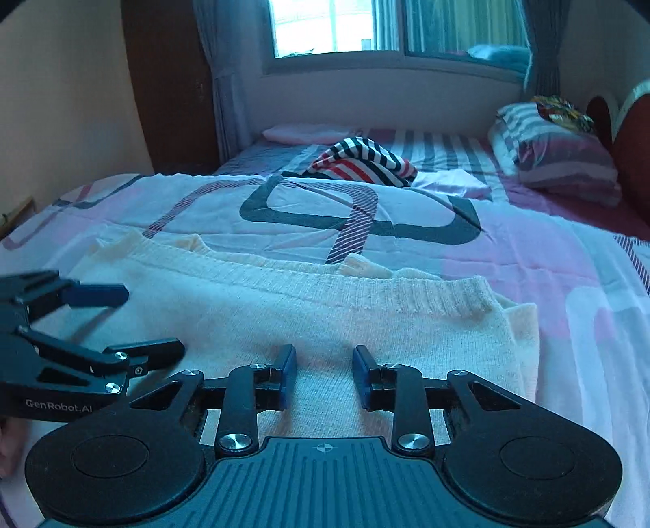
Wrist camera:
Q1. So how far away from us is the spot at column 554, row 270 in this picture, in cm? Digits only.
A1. 20.7

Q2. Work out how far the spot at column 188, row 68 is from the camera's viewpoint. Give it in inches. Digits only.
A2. 62.6

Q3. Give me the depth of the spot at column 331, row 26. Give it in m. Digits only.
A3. 1.465

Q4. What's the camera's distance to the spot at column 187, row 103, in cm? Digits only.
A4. 177.8

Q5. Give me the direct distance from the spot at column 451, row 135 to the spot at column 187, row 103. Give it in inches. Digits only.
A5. 71.5

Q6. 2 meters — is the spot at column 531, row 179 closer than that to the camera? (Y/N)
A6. Y.

